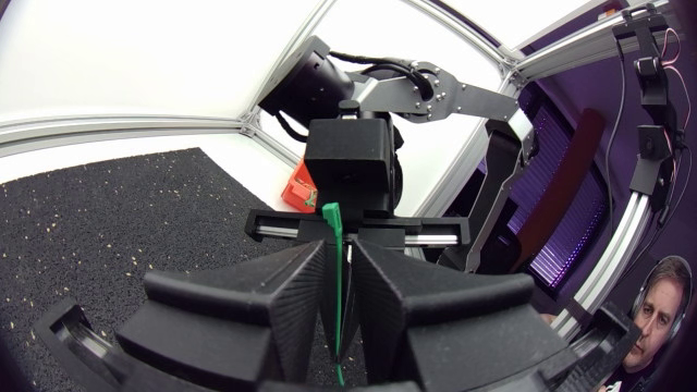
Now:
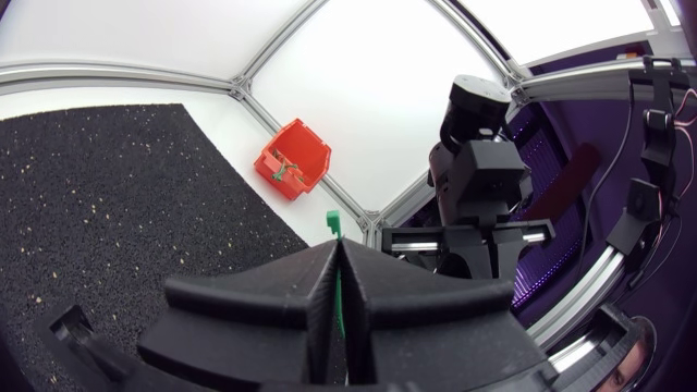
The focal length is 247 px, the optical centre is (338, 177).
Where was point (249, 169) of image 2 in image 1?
[278, 201]
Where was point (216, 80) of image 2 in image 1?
[224, 120]
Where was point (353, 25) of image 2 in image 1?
[347, 44]
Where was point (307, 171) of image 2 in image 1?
hidden
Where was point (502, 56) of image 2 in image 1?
[493, 44]
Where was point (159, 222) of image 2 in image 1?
[205, 265]
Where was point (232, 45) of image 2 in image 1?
[235, 83]
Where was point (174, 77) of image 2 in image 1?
[185, 123]
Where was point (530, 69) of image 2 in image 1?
[522, 50]
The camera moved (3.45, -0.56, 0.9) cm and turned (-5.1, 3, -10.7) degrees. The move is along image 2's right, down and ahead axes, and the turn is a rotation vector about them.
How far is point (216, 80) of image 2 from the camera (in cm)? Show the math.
Match in image 1: (224, 120)
Lens distortion: too large to triangulate
Depth ~ 68.8 cm
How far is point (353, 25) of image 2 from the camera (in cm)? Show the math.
Match in image 1: (347, 44)
Lens distortion: too large to triangulate
Depth ~ 73.8 cm
